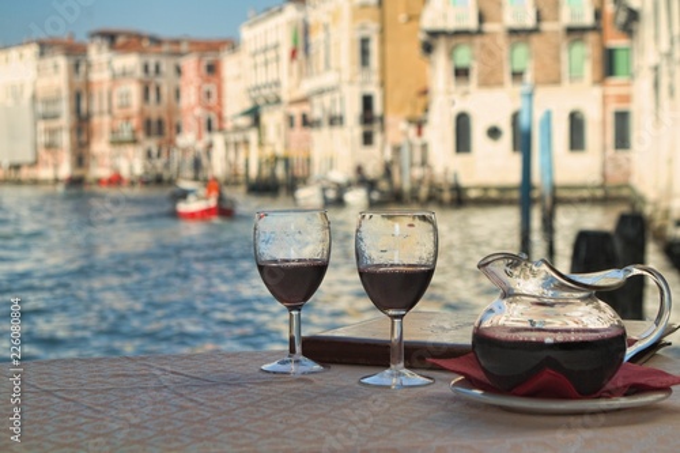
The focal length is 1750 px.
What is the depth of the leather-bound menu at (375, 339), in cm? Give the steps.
Opposite edges: (301, 339), (471, 339)
True size ≈ 16.6 cm
Size in the image = 471 - 301 = 170 px
Depth = focal length × true size / size in the image = 1750 × 16.6 / 170 = 170.9 cm
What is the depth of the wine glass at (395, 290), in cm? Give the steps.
Opposite edges: (396, 211), (396, 388)
True size ≈ 16.0 cm
Size in the image = 388 - 211 = 177 px
Depth = focal length × true size / size in the image = 1750 × 16.0 / 177 = 158.2 cm
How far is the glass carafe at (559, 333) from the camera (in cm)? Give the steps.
Opposite edges: (474, 324), (667, 324)
True size ≈ 15.9 cm
Size in the image = 667 - 474 = 193 px
Depth = focal length × true size / size in the image = 1750 × 15.9 / 193 = 144.2 cm
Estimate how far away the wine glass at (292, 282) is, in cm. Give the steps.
Opposite edges: (292, 210), (292, 373)
True size ≈ 15.3 cm
Size in the image = 373 - 210 = 163 px
Depth = focal length × true size / size in the image = 1750 × 15.3 / 163 = 164.3 cm
